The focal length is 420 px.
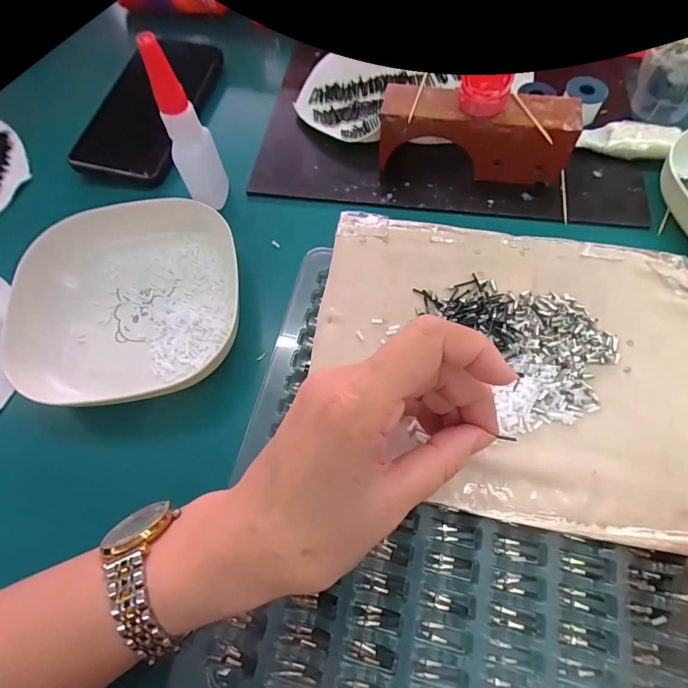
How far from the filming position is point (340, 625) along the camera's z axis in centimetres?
19.7

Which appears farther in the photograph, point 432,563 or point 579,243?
point 579,243

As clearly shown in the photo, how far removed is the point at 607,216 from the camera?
303 millimetres

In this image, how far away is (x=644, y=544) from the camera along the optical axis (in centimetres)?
19.8

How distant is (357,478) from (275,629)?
104mm

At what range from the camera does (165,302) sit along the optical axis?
0.286 m

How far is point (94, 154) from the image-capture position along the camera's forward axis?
0.331 meters

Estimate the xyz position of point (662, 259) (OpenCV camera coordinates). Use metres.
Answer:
(0.199, -0.053, 0.263)

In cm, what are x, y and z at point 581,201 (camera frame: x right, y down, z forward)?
(17.4, -10.4, 30.7)

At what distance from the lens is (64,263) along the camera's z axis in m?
0.283

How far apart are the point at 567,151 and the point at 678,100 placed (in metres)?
0.130

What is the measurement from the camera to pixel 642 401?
0.224 meters

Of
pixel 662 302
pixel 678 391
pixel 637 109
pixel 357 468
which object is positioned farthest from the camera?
pixel 637 109

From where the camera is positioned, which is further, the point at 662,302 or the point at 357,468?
the point at 662,302

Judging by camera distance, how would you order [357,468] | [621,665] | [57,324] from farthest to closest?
1. [57,324]
2. [621,665]
3. [357,468]

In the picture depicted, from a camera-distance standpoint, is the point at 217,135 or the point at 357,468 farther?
the point at 217,135

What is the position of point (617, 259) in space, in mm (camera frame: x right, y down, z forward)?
(171, -53, 262)

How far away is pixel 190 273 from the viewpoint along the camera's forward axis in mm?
295

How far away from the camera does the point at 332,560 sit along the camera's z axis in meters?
0.159

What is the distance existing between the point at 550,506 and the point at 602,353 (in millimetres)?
91

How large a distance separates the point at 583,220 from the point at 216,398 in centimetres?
28.8

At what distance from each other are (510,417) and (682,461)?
84 millimetres

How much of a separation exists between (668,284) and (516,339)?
4.06 inches
